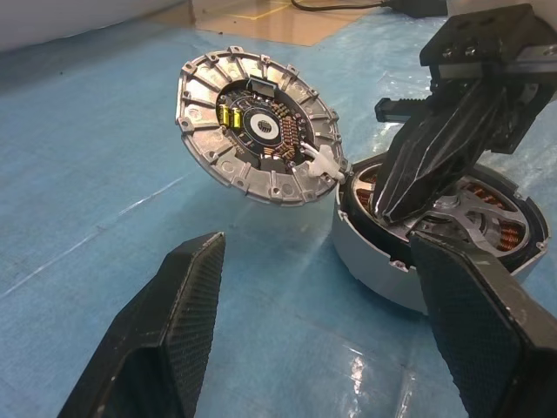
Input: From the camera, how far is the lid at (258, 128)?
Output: ~6.7 inches
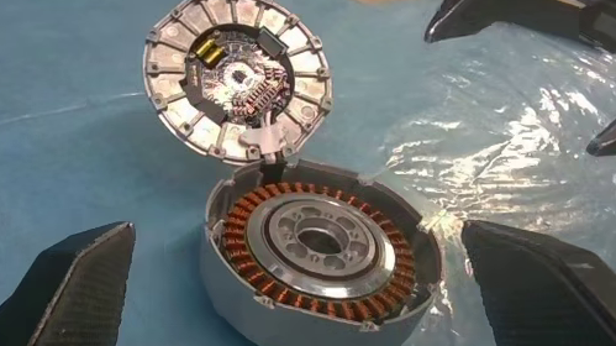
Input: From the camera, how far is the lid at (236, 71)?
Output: ~9.3 inches
